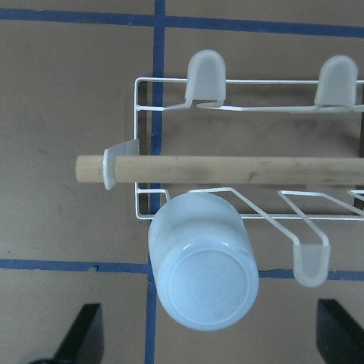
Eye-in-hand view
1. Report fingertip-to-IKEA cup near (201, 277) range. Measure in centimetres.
3.1 cm.
